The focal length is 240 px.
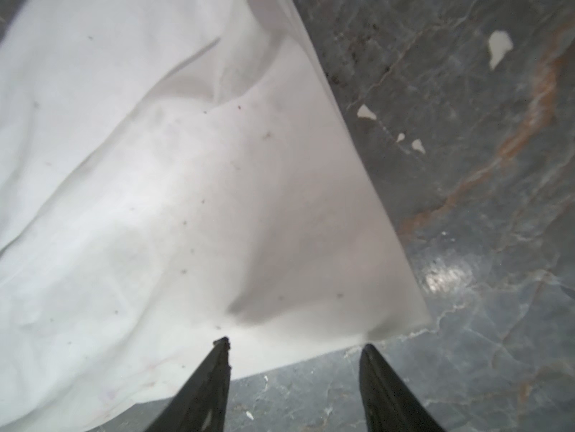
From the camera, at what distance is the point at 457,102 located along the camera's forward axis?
8.9cm

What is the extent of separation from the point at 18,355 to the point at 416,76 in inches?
9.89

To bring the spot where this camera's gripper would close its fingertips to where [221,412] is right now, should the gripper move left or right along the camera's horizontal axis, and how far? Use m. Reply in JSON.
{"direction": "left", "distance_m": 0.029}

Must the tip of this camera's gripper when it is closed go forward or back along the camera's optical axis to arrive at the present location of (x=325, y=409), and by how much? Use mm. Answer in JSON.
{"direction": "forward", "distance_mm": 44}

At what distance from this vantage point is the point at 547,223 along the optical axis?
0.291ft

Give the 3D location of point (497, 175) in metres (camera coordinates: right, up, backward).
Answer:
(0.082, 0.015, -0.090)

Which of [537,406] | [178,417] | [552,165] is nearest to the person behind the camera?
[178,417]

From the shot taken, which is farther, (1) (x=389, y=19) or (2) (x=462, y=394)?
(2) (x=462, y=394)

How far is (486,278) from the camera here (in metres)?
0.099

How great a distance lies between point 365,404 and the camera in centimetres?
8.8

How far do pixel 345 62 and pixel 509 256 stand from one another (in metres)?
0.100

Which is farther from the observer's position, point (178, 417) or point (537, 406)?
point (537, 406)

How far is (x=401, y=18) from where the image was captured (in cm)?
8.8

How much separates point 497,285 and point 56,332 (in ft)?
0.727

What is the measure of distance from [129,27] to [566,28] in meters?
0.150

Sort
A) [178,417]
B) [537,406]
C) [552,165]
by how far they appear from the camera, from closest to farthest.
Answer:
[178,417]
[552,165]
[537,406]

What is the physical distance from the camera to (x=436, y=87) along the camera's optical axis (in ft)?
0.294

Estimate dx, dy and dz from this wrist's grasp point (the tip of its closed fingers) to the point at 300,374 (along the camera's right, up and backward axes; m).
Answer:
(0.002, -0.034, -0.043)

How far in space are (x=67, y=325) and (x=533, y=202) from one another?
22.5 centimetres

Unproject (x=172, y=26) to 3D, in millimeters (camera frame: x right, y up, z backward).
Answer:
(-41, 63, -89)

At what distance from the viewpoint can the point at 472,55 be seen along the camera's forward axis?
0.084 meters

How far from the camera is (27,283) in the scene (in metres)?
0.135

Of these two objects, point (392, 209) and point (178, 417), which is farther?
point (392, 209)

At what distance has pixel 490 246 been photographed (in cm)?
9.6

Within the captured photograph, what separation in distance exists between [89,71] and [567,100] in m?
0.174

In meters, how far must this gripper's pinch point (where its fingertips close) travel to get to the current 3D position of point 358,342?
0.041

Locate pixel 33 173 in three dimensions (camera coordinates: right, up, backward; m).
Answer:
(-0.107, 0.017, -0.108)
